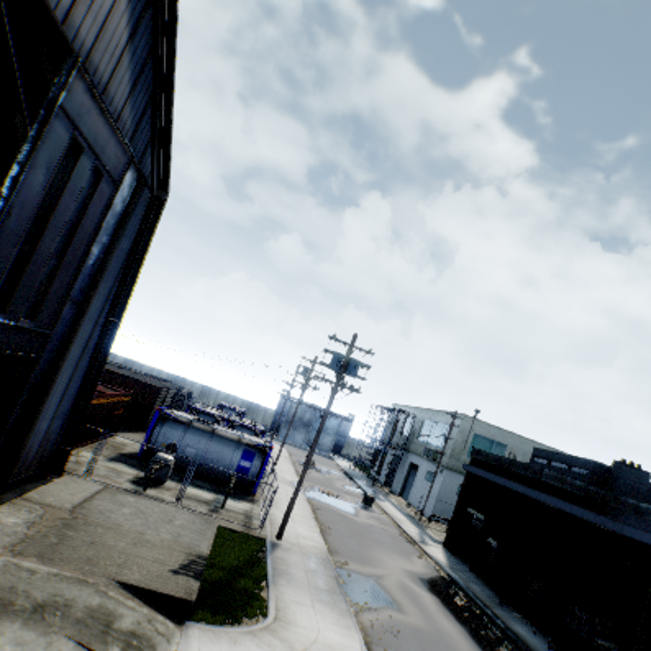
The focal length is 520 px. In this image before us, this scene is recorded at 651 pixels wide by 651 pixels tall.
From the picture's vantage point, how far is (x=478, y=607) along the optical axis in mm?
23432

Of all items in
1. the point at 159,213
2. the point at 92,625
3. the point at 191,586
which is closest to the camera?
the point at 92,625

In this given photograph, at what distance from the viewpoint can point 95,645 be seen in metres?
10.6

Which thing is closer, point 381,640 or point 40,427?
point 381,640

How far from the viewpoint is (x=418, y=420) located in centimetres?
5813

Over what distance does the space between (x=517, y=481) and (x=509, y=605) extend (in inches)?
268

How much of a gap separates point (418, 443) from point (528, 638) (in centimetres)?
3444

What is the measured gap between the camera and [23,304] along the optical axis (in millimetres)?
13161

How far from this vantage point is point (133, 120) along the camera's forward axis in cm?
1561

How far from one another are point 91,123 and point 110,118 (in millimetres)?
958

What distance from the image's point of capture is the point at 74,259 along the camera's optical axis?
14.9 metres

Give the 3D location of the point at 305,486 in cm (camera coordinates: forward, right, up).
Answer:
(4234, -133, -1314)

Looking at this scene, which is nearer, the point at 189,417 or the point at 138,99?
the point at 138,99

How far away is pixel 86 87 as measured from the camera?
12.2 m

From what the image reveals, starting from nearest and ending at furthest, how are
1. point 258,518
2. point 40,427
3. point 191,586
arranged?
point 191,586
point 40,427
point 258,518

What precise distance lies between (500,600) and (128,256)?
23618mm

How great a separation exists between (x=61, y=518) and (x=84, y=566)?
130 inches

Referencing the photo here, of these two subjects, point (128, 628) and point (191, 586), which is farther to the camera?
point (191, 586)

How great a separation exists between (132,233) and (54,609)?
1185cm

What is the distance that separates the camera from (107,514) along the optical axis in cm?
1807

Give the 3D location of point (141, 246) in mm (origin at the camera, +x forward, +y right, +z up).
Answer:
(20034, -6402, 2736)

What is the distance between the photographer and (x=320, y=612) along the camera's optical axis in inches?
654

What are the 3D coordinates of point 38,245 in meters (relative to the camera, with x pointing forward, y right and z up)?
(12.77, -6.27, 1.73)
